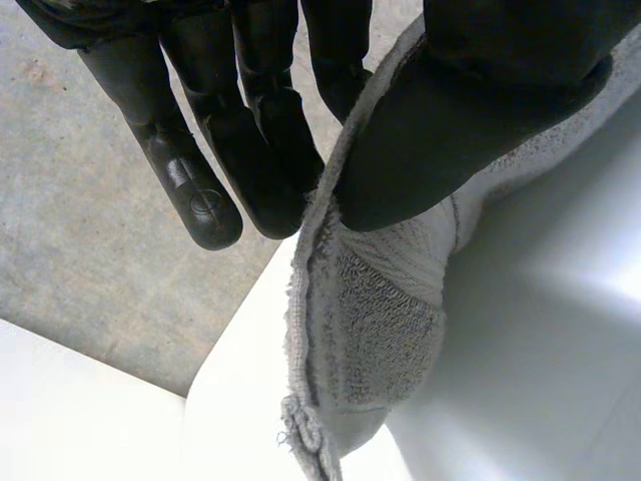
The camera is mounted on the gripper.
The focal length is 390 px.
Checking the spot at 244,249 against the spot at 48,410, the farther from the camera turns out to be the spot at 244,249.
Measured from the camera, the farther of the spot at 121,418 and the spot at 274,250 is the spot at 274,250.
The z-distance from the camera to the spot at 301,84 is 62.2 cm.
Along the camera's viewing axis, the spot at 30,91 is 52.4 cm out.
